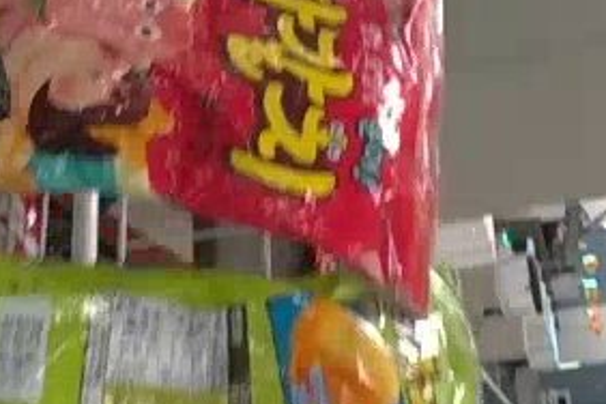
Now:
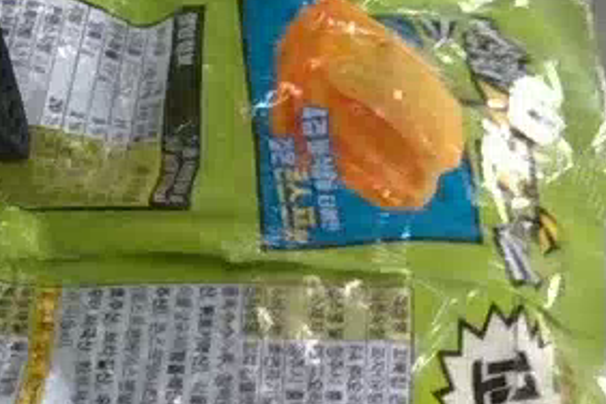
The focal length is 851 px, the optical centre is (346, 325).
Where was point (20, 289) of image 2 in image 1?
out of view
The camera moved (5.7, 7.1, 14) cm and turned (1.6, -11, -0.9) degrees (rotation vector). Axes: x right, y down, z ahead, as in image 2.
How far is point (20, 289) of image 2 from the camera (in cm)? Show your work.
In image 1: out of view, so can't triangulate
Depth by eye ≈ 16.9 cm
